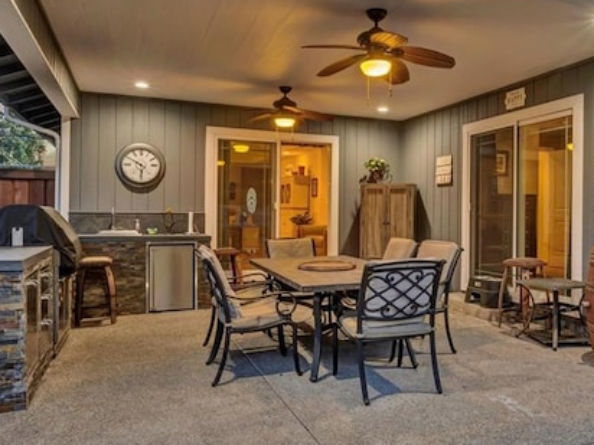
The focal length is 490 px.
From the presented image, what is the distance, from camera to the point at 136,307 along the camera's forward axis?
566 centimetres

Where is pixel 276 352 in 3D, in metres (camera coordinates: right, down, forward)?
(-0.15, 1.02, 4.00)

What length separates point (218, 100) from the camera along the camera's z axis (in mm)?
6311

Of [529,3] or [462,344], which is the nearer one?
[529,3]

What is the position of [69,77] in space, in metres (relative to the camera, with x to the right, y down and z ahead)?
(-2.26, -1.47, 5.16)

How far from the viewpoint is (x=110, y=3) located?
340cm

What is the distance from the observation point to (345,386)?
3.18 metres

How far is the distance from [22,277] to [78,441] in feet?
3.31

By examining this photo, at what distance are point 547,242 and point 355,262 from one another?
7.01 ft

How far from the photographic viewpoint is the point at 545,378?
322cm

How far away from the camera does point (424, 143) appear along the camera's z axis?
6802 millimetres

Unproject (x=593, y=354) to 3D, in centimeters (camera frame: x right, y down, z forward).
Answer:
(220, 99, 350)

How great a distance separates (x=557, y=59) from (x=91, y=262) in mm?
4815

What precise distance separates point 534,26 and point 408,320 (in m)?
2.34

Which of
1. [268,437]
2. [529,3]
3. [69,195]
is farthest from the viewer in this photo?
[69,195]

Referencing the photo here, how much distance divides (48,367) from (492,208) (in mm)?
4581

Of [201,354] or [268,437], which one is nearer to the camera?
[268,437]

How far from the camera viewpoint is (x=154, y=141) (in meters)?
6.37

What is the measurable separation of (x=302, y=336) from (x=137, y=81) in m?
3.28

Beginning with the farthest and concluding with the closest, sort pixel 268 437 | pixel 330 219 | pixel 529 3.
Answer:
pixel 330 219, pixel 529 3, pixel 268 437

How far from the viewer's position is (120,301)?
18.4 feet

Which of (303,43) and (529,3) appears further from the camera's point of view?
(303,43)

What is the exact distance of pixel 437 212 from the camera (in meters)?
6.53
